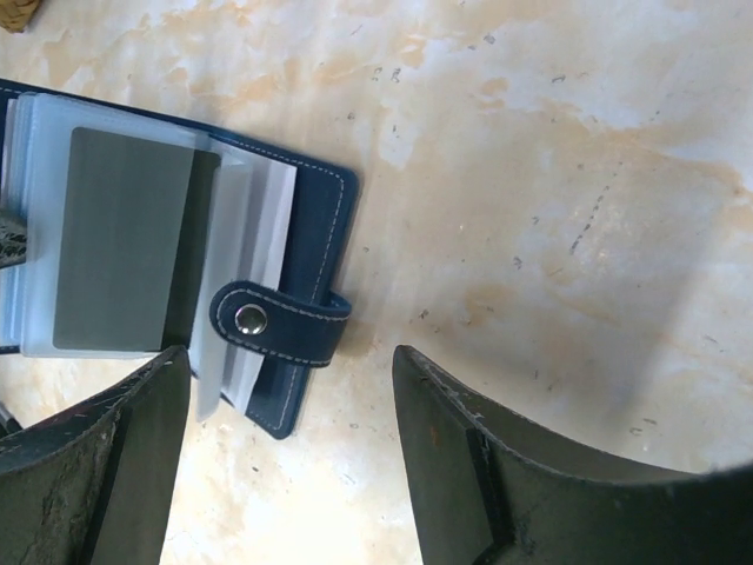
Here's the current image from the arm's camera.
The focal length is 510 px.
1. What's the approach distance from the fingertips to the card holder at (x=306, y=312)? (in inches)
0.6
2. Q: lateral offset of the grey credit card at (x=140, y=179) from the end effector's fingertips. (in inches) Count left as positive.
2.1
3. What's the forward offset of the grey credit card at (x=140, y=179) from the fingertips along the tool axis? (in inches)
2.6
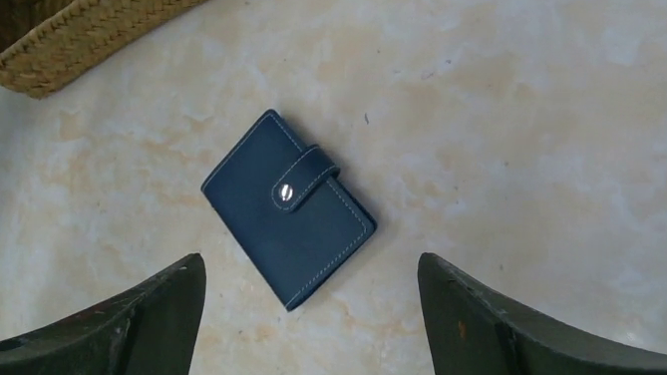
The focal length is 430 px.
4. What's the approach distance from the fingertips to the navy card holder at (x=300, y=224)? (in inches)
3.0
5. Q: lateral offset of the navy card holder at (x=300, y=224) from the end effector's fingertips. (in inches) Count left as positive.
0.4
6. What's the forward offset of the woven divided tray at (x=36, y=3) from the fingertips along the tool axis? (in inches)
13.0
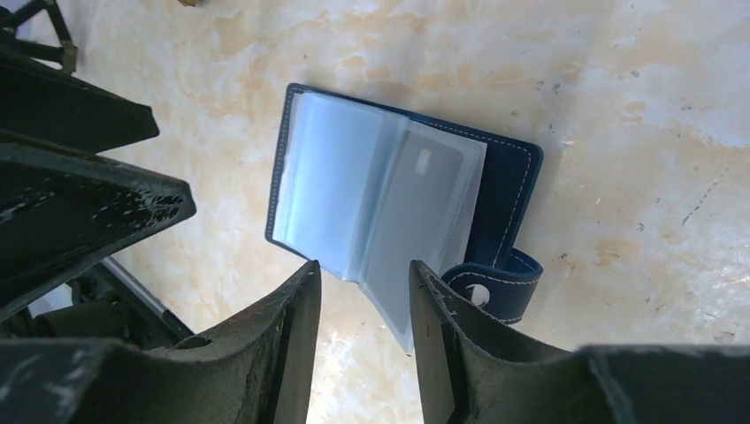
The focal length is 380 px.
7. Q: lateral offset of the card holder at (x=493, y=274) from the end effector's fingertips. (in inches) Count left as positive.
-1.8
